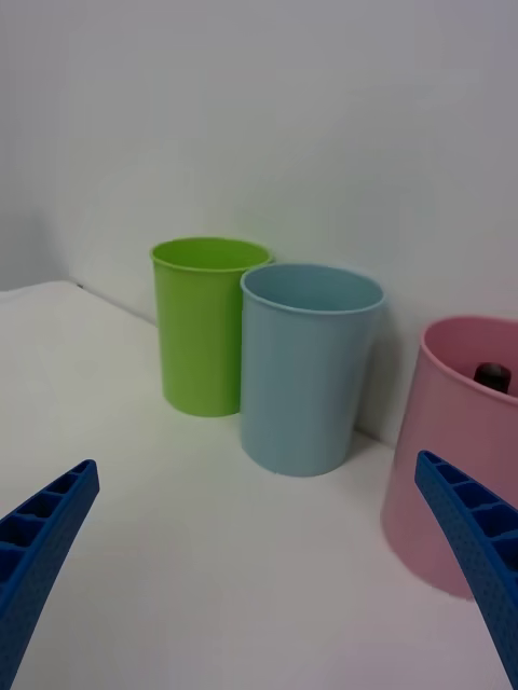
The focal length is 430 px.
Which is closer to the camera if you compare point (357,56) and point (262,206)?
point (357,56)
Guess how far the cap at pixel (493,374) is from the lens. [mm] Number only.
397
Can you tell how far point (454,582) is from the camera in mm? Number only.
383
